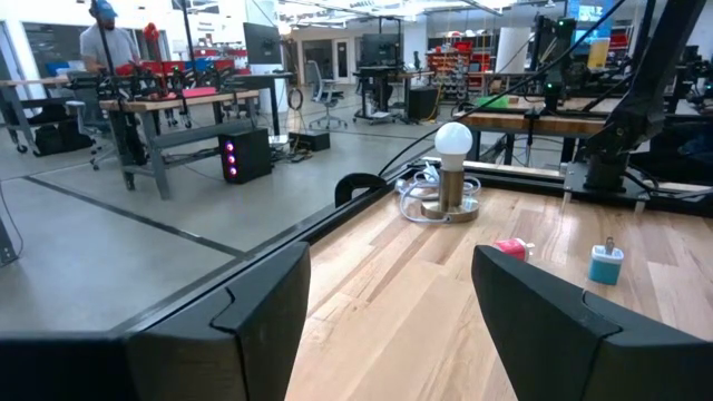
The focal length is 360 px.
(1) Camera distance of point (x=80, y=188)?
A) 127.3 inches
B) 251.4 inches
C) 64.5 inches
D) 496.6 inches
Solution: A
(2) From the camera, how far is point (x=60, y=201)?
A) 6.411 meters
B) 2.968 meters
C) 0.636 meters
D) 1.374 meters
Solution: B
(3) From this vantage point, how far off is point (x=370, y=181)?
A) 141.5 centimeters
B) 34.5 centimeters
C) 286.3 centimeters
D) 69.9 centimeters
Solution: D
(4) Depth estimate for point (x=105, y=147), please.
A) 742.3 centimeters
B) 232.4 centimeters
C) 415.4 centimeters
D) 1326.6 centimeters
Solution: C
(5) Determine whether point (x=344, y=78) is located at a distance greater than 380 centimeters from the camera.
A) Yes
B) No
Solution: A
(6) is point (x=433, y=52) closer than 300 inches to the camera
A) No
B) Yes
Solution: B
